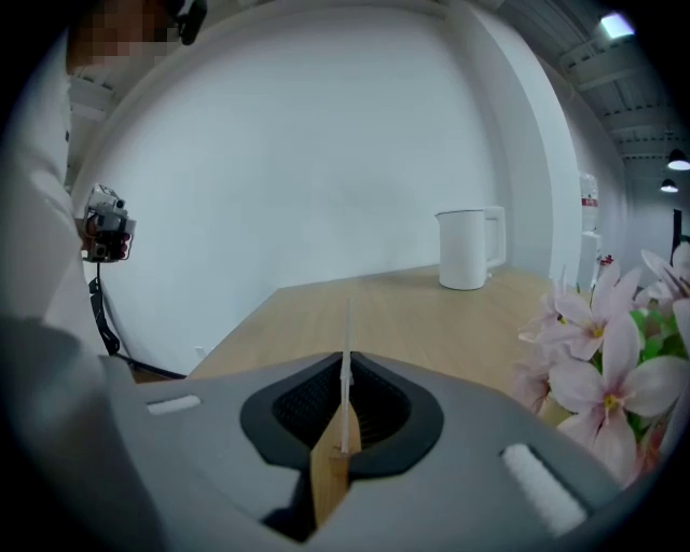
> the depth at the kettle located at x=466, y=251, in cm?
37.2 cm
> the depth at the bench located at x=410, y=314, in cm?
35.1 cm
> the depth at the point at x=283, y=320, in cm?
41.6 cm
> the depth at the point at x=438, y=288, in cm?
45.0 cm
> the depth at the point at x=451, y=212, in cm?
37.1 cm
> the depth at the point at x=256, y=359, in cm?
26.1 cm
